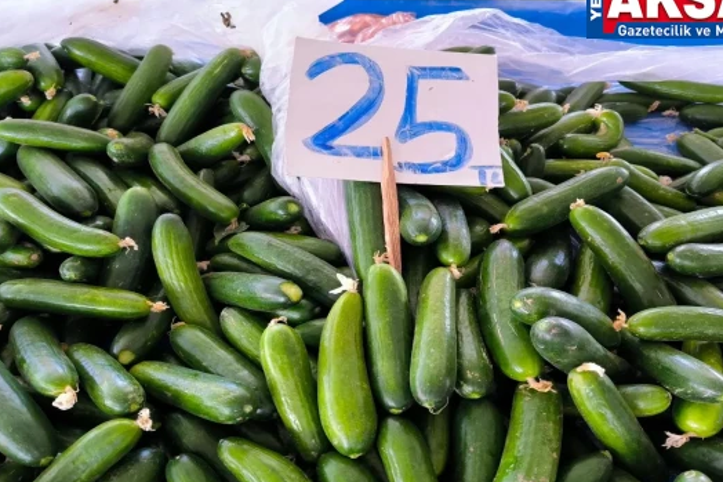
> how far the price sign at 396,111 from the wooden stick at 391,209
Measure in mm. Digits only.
127
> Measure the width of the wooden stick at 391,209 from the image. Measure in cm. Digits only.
1.2
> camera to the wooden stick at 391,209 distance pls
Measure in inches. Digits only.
30.9
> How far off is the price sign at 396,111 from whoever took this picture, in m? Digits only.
0.866
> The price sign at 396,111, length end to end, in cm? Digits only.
19.5
